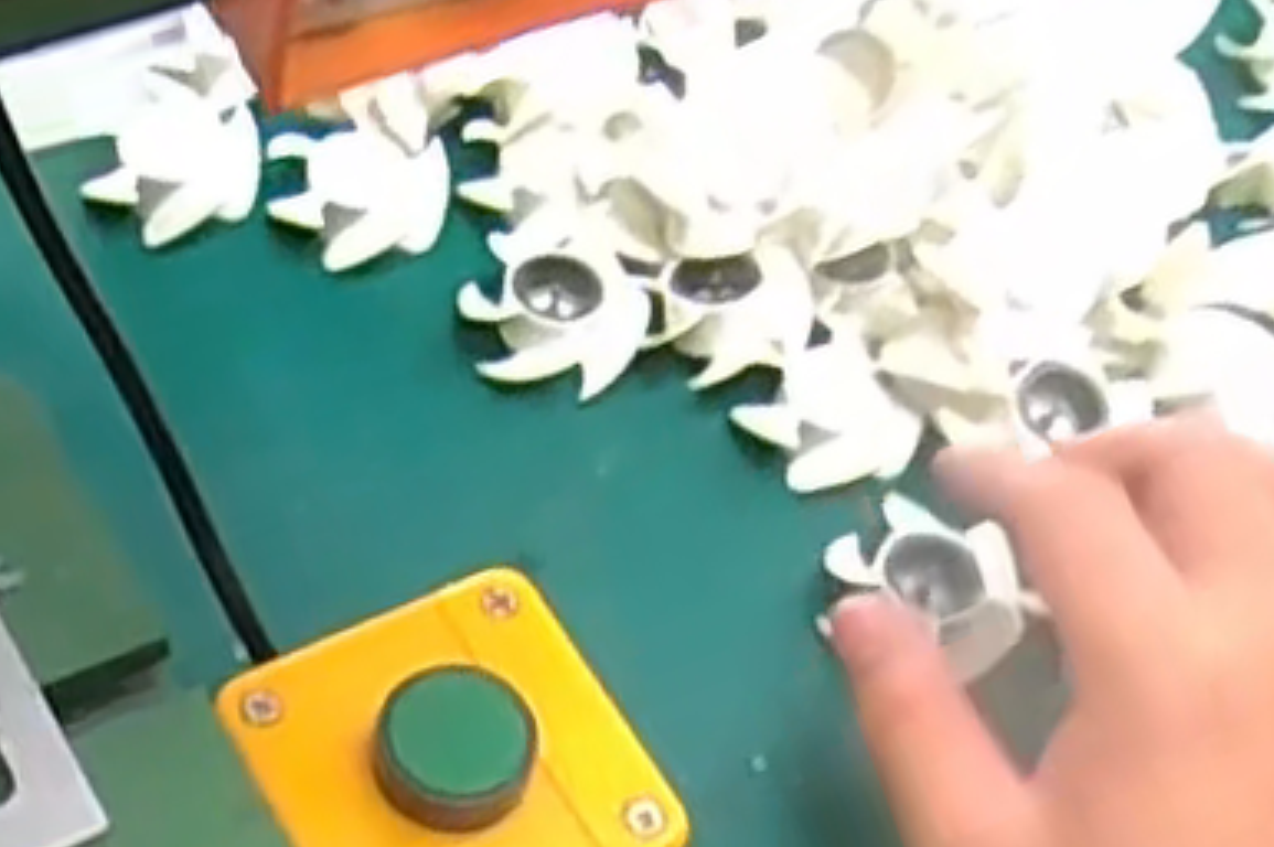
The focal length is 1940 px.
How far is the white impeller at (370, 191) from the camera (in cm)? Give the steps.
Endpoints: (267, 203), (451, 201)
True size ≈ 4.7 cm
Size in pixels = √((451 − 267)² + (203 − 201)²) = 184 px
Distance = focal length × true size / size in pixels = 1940 × 4.7 / 184 = 49.6 cm
